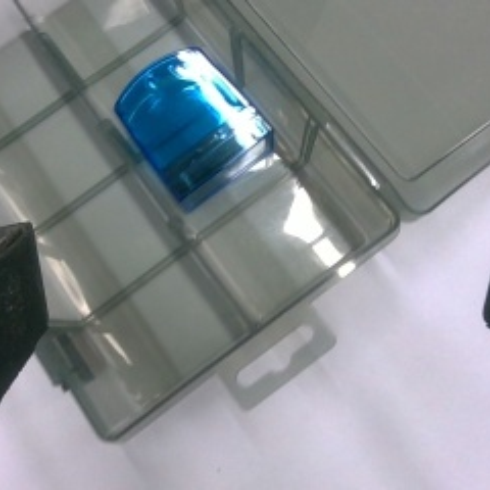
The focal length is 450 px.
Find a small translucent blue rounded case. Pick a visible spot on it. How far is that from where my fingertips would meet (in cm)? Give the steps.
Where the fingertips would meet: pixel (267, 270), depth: about 11.2 cm
Small translucent blue rounded case: pixel (201, 133), depth: about 18.4 cm
Forward = object depth - fingertip depth = 18.4 - 11.2 = 7.2 cm
Right of the fingertips: about -2.2 cm
Down from the fingertips: about -5.3 cm
Distance = sqrt(forward^2 + right^2 + down^2) = sqrt(7.2^2 + (-2.2)^2 + (-5.3)^2) = 9.2 cm
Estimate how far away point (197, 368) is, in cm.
18.8
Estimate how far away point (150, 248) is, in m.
0.20
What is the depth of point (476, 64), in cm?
20.4
